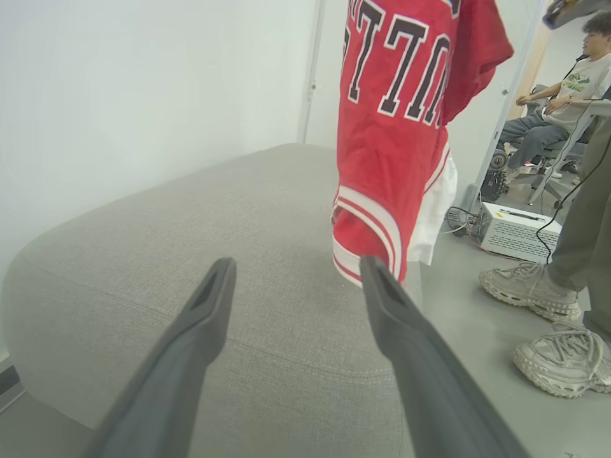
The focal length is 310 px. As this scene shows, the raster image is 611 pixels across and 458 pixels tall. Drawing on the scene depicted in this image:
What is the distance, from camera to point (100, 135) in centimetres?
62.0

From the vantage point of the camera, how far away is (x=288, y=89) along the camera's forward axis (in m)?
1.347

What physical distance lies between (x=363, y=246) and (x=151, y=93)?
679 millimetres

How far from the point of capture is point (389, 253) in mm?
257

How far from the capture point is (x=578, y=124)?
5.266 feet

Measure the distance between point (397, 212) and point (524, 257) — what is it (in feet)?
4.095

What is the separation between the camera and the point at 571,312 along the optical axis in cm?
86.6

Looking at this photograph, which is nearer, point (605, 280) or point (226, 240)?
point (226, 240)

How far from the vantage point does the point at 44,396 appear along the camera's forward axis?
1.320 ft

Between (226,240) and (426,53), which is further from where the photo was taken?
(226,240)

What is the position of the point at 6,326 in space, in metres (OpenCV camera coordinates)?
(-0.394, 0.128, 0.384)

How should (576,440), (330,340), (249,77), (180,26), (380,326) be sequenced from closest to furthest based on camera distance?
(380,326) < (330,340) < (576,440) < (180,26) < (249,77)

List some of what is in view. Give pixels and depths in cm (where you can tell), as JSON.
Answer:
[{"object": "seated person", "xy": [564, 95]}, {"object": "white box", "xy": [516, 229], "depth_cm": 119.4}]

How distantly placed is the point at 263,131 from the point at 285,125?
21.1cm

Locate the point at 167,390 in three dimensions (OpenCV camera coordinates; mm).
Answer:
(-28, 33, 61)

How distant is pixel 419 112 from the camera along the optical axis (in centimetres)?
22.9

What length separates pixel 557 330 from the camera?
0.768 m

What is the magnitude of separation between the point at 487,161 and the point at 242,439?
4.771 feet
